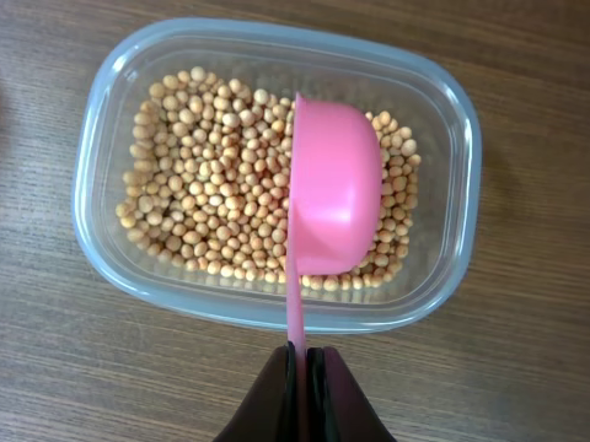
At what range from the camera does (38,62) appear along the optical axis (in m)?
0.23

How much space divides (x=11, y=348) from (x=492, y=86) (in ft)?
1.03

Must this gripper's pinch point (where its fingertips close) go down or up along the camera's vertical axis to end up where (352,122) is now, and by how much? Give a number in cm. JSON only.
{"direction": "up", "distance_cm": 7.0}

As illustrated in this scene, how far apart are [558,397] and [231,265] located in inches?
8.06

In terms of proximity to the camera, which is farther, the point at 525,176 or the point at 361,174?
the point at 525,176

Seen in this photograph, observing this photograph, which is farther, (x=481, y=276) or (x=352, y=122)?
(x=481, y=276)

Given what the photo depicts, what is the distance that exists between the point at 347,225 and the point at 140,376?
0.514 feet

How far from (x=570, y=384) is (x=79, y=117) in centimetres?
32.4

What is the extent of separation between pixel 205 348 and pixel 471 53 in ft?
0.77

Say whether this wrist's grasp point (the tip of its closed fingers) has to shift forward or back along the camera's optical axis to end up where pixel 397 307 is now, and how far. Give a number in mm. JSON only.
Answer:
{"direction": "forward", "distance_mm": 63}

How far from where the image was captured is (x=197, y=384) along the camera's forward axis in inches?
8.66

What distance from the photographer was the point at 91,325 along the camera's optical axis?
0.22 m

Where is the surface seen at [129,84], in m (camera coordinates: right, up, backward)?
(-0.068, 0.056, -0.165)

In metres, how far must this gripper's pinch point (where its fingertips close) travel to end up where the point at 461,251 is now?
0.09

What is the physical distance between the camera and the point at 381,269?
0.20m

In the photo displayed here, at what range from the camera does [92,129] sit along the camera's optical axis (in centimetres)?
15.6

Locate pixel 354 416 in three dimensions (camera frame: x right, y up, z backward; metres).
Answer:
(0.009, -0.030, -0.061)

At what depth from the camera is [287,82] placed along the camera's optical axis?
18.5 cm

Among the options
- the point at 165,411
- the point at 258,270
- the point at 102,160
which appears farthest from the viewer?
the point at 165,411

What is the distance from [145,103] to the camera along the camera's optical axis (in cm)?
17.7

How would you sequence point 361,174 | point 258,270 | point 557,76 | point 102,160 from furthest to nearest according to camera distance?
point 557,76 → point 258,270 → point 102,160 → point 361,174

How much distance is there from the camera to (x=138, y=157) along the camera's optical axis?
18.0 cm

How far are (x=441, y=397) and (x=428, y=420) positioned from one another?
0.050 feet

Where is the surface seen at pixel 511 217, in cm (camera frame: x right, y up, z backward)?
(13.0, 0.2, -23.3)

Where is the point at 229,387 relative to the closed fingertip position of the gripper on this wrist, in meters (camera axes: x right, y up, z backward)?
(-0.039, -0.057, -0.126)

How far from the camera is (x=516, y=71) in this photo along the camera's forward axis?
0.24m

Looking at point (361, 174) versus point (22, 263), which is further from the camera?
point (22, 263)
